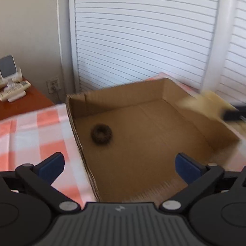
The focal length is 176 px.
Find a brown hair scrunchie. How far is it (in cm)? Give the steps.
Location: (101, 133)
Opposite edges: (90, 134), (113, 134)
Size in the image = 113 - 90 = 23 px
Physical size ≈ 4.2 cm
Distance from the camera = focal length · physical size / size in the image = 176 · 4.2 / 23 = 32.1 cm
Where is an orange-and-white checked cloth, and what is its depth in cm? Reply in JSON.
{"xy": [27, 133], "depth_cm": 35.1}
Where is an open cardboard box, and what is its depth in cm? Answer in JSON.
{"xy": [181, 93], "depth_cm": 39.0}
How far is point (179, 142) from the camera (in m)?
0.326
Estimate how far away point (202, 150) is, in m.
0.309
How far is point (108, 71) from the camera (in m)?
0.818
